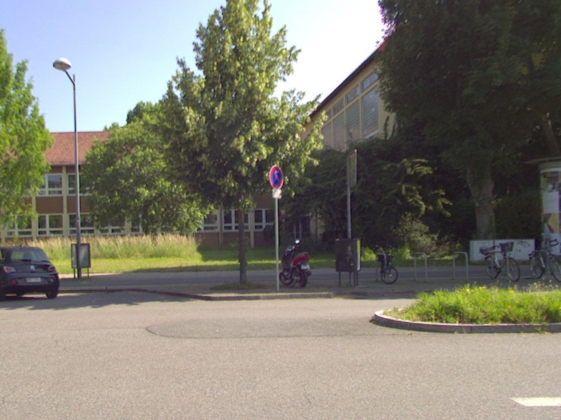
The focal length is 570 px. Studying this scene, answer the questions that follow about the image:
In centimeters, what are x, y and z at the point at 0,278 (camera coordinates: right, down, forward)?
(-711, 168, 1349)

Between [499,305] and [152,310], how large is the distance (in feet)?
21.0

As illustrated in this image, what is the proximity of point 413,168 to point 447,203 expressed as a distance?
257 cm

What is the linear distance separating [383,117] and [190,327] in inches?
1157

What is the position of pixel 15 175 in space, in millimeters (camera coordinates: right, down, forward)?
(-14968, -1996, 30329)

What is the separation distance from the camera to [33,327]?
28.0 ft

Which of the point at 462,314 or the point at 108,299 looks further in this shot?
the point at 108,299

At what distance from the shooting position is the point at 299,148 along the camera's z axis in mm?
15675

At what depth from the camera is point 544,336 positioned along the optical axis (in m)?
7.91

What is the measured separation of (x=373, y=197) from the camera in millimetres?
30349

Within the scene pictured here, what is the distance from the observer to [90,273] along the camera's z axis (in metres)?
22.8

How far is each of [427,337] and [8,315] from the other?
26.3 ft

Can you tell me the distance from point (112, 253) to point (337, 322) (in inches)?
929

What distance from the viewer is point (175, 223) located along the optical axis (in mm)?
34732

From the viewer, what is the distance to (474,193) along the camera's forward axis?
26.9m

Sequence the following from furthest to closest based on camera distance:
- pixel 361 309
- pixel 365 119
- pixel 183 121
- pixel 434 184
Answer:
pixel 365 119 → pixel 434 184 → pixel 183 121 → pixel 361 309

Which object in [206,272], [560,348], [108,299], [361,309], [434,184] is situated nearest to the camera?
[560,348]

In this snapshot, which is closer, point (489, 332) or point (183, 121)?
point (489, 332)

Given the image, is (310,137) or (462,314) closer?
(462,314)

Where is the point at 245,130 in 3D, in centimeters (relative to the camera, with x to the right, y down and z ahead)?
(-96, -202, 1501)

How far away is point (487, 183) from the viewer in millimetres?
26919

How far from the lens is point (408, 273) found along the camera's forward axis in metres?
21.4

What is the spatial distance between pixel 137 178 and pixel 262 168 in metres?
20.6
